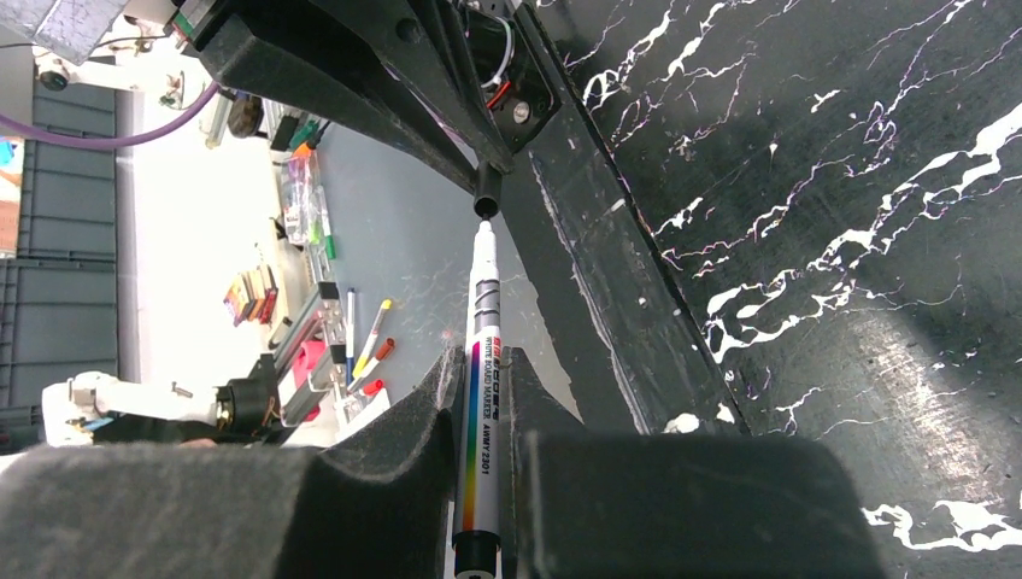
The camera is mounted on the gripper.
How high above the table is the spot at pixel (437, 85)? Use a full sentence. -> Measured up from the table, the spot at pixel (437, 85) is at 0.215 m.
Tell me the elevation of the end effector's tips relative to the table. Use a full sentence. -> The tool tip's height over the table is 0.228 m.
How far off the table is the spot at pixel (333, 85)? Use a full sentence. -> The spot at pixel (333, 85) is 0.249 m above the table.
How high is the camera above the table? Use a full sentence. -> The camera is 0.320 m above the table.
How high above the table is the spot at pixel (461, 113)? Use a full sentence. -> Measured up from the table, the spot at pixel (461, 113) is at 0.202 m.
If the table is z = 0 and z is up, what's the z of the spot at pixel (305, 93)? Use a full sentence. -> Measured up from the table, the spot at pixel (305, 93) is at 0.257 m.
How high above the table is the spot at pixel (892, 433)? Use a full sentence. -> The spot at pixel (892, 433) is 0.000 m above the table.
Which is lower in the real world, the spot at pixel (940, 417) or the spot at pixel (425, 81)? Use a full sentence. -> The one that's lower is the spot at pixel (940, 417).
